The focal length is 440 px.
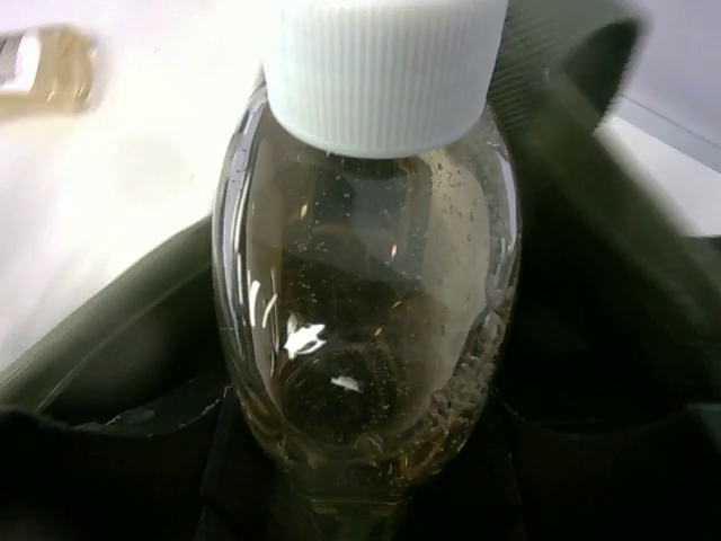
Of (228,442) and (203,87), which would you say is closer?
(228,442)

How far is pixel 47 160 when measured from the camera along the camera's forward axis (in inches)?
19.21

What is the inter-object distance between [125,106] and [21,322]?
257mm

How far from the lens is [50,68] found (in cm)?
45.7

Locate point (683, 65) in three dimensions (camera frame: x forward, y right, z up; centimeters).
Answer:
(37.3, 27.2, 17.9)

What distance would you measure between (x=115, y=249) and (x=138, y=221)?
0.04 m

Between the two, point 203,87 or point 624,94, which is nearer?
point 624,94

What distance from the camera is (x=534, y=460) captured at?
0.176 ft

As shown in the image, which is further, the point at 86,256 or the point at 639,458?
the point at 86,256

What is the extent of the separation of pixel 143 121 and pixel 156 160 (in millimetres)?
51

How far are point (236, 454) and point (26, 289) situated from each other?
1.693 feet

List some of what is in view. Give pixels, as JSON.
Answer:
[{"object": "amber bottle", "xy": [366, 327]}]

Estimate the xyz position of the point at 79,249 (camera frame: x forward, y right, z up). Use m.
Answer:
(0.462, -0.302, 0.027)

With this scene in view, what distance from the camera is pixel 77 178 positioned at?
0.48m

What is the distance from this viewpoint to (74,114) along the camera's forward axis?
0.49 m

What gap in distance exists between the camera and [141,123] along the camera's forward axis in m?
0.47

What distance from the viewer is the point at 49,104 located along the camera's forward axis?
477mm

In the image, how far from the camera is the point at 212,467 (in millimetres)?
68
